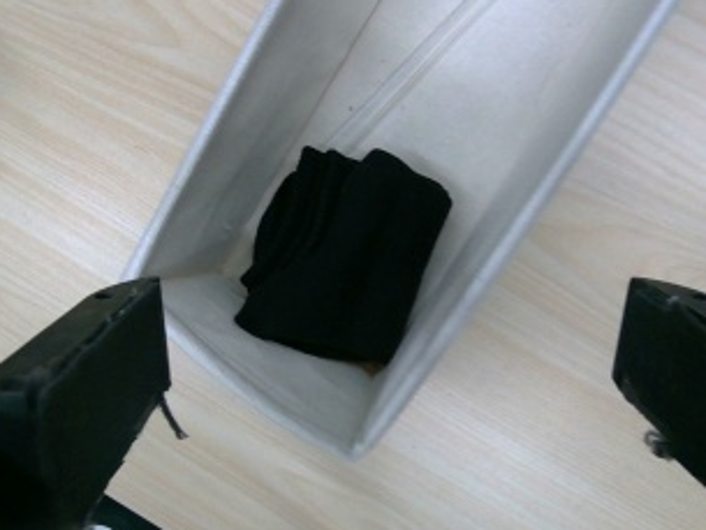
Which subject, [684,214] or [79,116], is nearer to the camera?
[684,214]

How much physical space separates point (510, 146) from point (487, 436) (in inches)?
5.79

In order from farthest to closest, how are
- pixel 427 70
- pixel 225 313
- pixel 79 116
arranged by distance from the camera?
pixel 79 116 → pixel 427 70 → pixel 225 313

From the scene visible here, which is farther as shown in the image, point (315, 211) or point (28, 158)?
point (28, 158)

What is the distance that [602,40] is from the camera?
0.24 metres

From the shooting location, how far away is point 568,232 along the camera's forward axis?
0.823ft

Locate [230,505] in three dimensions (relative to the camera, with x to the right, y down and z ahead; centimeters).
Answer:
(-6.7, 13.2, 27.3)

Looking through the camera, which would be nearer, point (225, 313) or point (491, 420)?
point (225, 313)

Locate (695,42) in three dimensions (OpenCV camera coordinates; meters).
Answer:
(0.164, -0.107, 0.242)

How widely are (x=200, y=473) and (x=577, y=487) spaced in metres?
0.20

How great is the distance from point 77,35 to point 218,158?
165mm

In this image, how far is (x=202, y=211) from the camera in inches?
7.31

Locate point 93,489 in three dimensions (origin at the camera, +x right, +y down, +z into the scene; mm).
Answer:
(-36, 32, 70)

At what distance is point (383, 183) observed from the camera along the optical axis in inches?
9.46

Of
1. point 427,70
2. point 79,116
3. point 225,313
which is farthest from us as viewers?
point 79,116

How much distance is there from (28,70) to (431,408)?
28.4cm

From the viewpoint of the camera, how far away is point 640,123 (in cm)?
24.6

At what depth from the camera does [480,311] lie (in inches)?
10.13

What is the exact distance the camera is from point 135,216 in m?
0.27

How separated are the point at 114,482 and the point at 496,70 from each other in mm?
297

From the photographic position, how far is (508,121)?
0.24 m

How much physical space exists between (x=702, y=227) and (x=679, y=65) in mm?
79

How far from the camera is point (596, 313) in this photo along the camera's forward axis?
25.3cm
